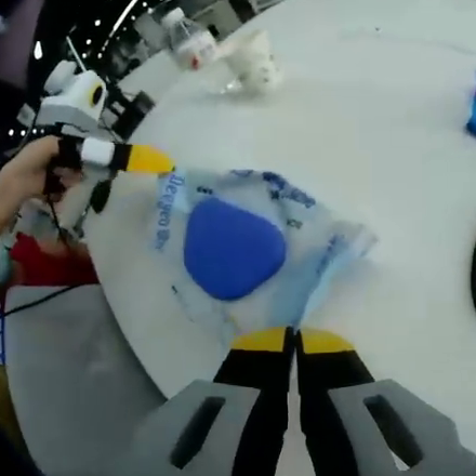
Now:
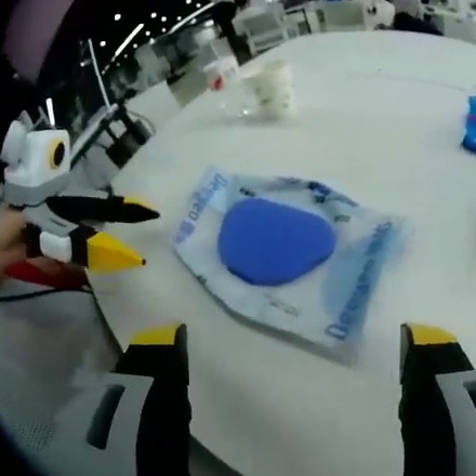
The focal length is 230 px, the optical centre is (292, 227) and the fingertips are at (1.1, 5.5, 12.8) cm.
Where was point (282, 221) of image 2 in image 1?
[236, 228]
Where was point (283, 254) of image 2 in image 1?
[236, 267]
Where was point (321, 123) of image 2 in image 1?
[300, 99]
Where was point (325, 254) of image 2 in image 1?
[274, 268]
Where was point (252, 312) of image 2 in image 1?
[212, 327]
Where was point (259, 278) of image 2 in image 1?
[215, 292]
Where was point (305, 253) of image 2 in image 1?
[255, 266]
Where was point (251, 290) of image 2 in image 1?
[211, 304]
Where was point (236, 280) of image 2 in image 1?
[200, 292]
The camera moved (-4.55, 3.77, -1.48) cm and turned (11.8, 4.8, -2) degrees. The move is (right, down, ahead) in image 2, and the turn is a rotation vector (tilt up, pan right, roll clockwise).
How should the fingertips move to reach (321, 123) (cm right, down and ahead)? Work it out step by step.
Match in image 1: (300, 99)
Lens distortion: significant, but it mostly cancels in the depth
Without the rotation = (300, 99) rotated by (-11.8, -4.8, 2) degrees = (284, 155)
Disparity in x = 284 - 321 = -37 px
Pixels from centre = 284 - 292 = -8 px
Depth = (focal length * move right - pixels from centre * move ahead) / disparity = (230 * (-4.55) - (-8) * (-1.48)) / (-37) = (-1046.5 - 11.84) / (-37) = -1058.34 / (-37) = 28.6 cm
Right of the camera ≈ 3.9 cm
Down from the camera ≈ -14.0 cm
From the fingertips = (right, down, depth) - fingertips = (3.9, -14.0, 28.6) - (1.1, 5.5, 12.8) = (2.8, -19.5, 15.8) cm
Between the fingers? no
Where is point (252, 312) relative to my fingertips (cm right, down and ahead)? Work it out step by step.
Match in image 1: (212, 327)
Lens distortion: too large to triangulate
Depth ≈ 15.7 cm
Right of the camera ≈ -2.9 cm
Down from the camera ≈ 6.1 cm
From the fingertips = (right, down, depth) - fingertips = (-2.9, 6.1, 15.7) - (1.1, 5.5, 12.8) = (-4.0, 0.6, 2.9) cm
Between the fingers? no
